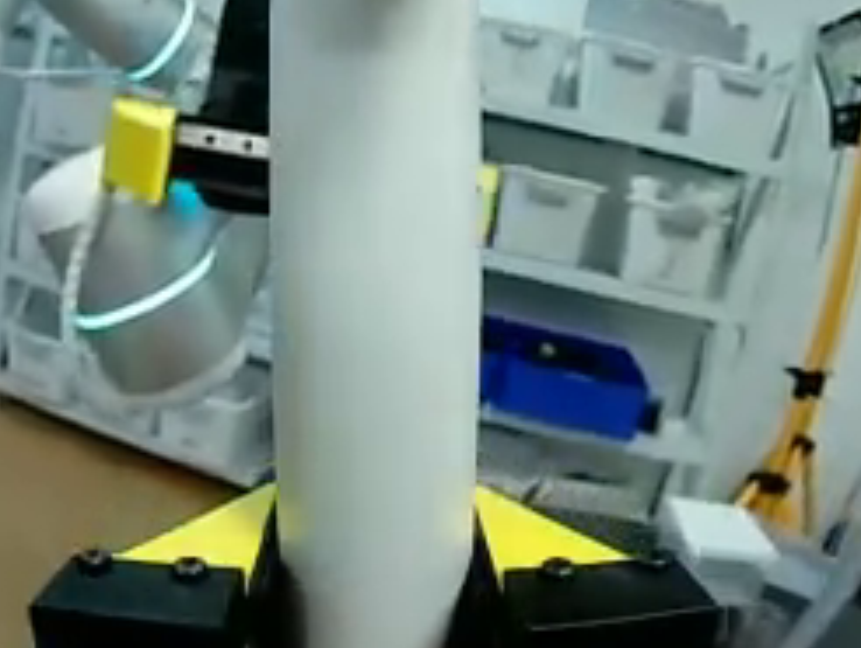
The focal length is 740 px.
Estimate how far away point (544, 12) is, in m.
2.448
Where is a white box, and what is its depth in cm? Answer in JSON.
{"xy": [547, 211], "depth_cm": 196.1}
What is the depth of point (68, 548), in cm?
165.9
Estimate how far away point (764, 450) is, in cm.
227.9
